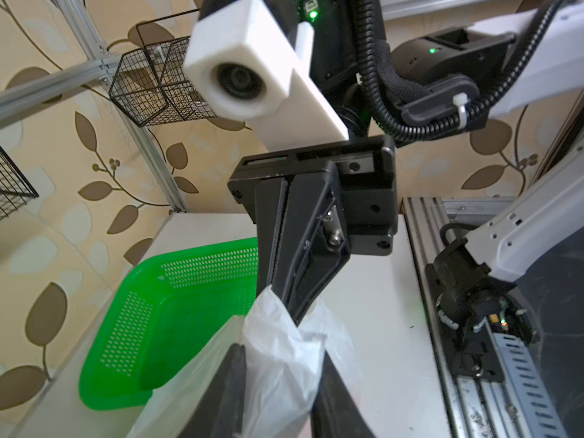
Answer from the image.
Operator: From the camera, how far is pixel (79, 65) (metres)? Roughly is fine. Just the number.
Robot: 0.52
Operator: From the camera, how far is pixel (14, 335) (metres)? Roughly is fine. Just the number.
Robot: 0.42
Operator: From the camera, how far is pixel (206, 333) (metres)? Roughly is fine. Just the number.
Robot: 0.48
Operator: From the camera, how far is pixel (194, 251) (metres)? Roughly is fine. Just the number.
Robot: 0.52
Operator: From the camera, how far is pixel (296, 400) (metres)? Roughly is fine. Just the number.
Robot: 0.08
